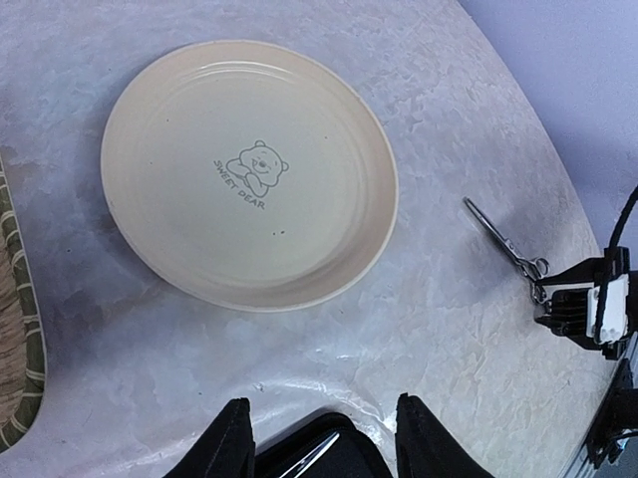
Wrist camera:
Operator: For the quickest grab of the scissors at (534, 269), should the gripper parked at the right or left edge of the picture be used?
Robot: right
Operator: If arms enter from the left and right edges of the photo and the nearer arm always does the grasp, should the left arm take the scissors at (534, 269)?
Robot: no
